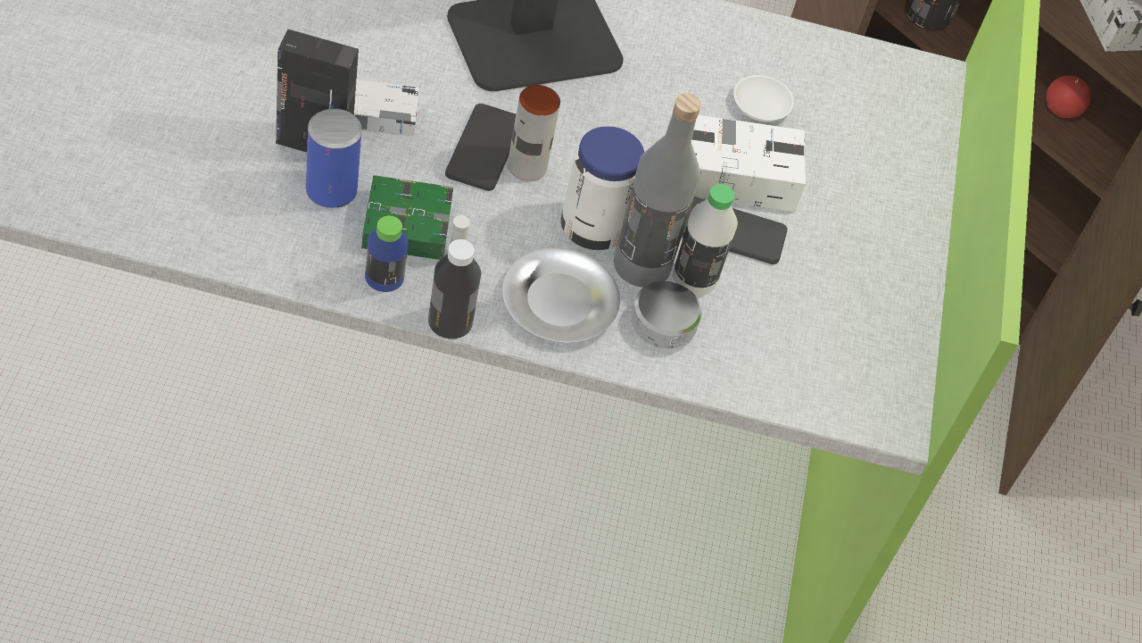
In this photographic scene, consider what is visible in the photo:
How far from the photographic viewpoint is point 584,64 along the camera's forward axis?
2.49 metres

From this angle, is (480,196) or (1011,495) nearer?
(480,196)

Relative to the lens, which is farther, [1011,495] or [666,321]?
[1011,495]

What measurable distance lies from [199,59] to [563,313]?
622mm

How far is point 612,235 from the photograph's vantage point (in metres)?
2.28

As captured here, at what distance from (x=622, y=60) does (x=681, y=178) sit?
432 millimetres

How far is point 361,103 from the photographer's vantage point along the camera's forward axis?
2362mm

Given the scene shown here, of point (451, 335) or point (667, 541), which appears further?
point (667, 541)

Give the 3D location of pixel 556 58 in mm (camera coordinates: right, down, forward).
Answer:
(-21, -366, 2489)

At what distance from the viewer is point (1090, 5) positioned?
3.01 m

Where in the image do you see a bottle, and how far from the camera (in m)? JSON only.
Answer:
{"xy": [707, 242], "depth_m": 2.203}

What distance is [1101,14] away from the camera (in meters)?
2.98

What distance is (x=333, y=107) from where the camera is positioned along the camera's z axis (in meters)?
2.25

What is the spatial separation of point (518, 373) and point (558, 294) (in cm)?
97.4

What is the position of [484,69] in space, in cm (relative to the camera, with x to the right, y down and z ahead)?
(-12.0, -34.7, 245.7)

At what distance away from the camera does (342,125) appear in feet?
7.24

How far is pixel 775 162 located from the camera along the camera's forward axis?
7.758ft

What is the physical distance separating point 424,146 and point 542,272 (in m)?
0.26
